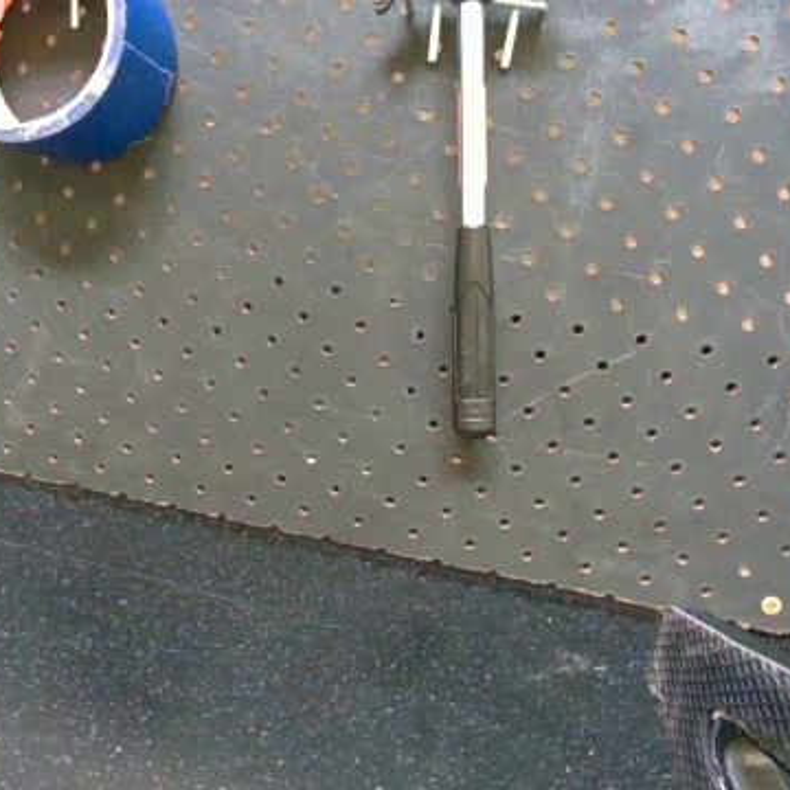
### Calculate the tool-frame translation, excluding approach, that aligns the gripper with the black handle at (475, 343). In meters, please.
right 0.06, down 0.05

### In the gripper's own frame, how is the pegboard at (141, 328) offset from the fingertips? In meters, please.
left 0.09, down 0.06, forward 0.24

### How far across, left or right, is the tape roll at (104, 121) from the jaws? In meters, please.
left 0.09

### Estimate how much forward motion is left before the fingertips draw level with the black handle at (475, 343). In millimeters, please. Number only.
207

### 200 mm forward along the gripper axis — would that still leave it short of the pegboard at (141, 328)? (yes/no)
yes

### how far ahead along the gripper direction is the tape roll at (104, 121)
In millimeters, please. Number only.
225

